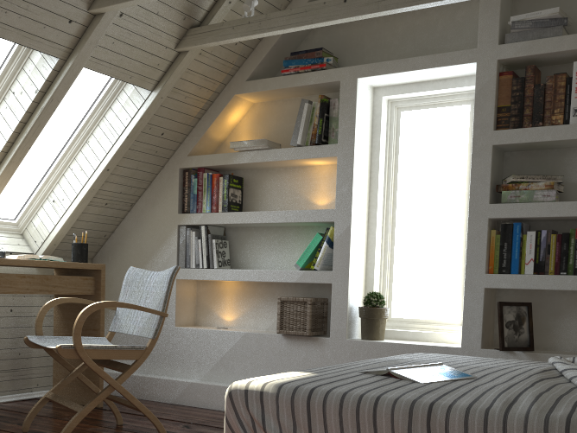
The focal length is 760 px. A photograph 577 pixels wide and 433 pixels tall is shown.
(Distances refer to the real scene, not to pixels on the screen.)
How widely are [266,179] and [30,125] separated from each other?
4.57ft

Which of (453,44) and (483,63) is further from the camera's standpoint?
(453,44)

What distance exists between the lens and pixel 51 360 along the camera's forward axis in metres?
4.51

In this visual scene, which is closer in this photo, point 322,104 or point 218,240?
point 322,104

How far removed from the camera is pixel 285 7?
14.0ft

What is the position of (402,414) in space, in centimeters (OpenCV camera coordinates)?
(27, 47, 177)

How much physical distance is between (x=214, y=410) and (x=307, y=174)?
1.43 m

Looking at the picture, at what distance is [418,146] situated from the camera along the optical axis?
4218mm

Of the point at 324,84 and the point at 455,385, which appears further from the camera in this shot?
the point at 324,84

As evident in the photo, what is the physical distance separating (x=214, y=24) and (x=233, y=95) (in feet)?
2.02

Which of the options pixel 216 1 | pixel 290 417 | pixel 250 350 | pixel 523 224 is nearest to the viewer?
pixel 290 417

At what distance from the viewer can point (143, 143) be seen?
14.3 ft

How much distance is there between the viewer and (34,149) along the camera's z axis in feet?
13.8

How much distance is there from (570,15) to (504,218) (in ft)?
3.17

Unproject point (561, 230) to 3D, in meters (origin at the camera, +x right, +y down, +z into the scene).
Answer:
(1.26, 0.07, 3.65)

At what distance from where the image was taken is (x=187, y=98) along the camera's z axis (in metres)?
4.30

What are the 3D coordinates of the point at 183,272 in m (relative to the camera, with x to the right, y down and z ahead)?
(-0.62, 0.33, 4.48)

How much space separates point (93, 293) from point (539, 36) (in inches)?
101

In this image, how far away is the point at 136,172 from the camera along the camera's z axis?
450 cm

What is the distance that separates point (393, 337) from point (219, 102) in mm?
1650

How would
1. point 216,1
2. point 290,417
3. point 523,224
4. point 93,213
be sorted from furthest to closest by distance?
1. point 93,213
2. point 216,1
3. point 523,224
4. point 290,417

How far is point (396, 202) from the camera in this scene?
13.7 feet

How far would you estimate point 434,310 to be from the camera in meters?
4.07
